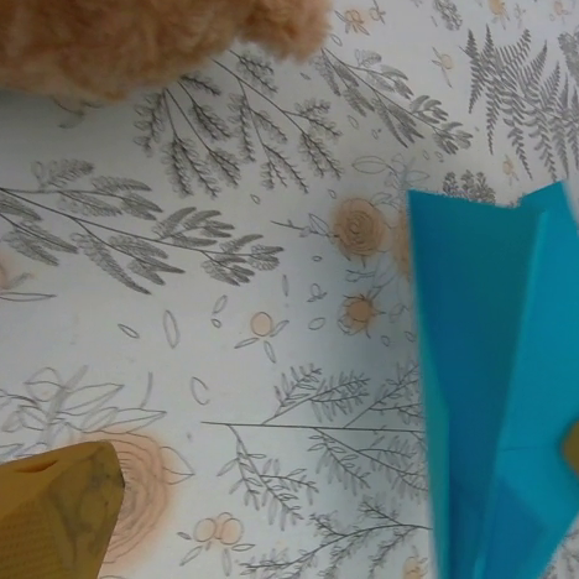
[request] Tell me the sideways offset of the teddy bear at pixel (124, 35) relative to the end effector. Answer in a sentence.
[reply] I need to move sideways to line up with the teddy bear at pixel (124, 35), and the move is 0.051 metres left.
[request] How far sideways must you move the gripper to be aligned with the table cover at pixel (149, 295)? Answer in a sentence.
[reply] With respect to the gripper tips, the lateral displacement of the table cover at pixel (149, 295) is 0.072 metres left.
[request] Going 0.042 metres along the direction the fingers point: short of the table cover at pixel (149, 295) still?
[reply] Yes
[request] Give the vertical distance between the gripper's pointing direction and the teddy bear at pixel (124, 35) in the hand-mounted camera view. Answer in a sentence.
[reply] Seen from the wrist camera, the teddy bear at pixel (124, 35) sits off the gripper axis vertically, at 0.075 metres up.
